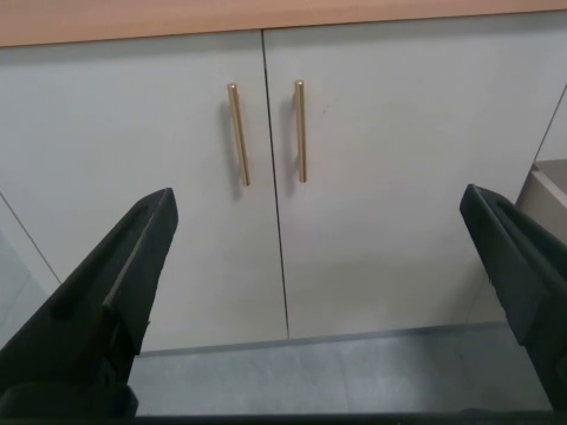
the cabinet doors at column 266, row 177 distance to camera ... 58 cm
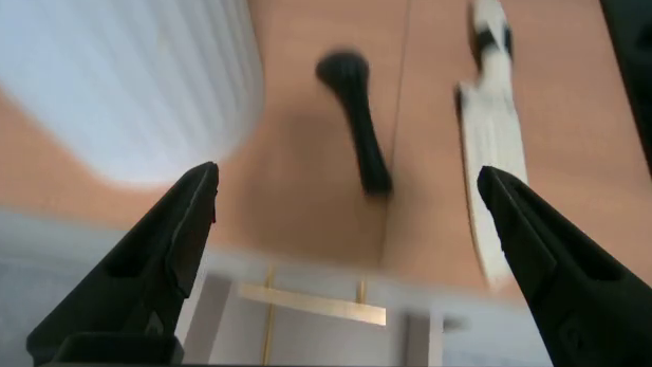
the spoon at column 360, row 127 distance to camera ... 25 cm
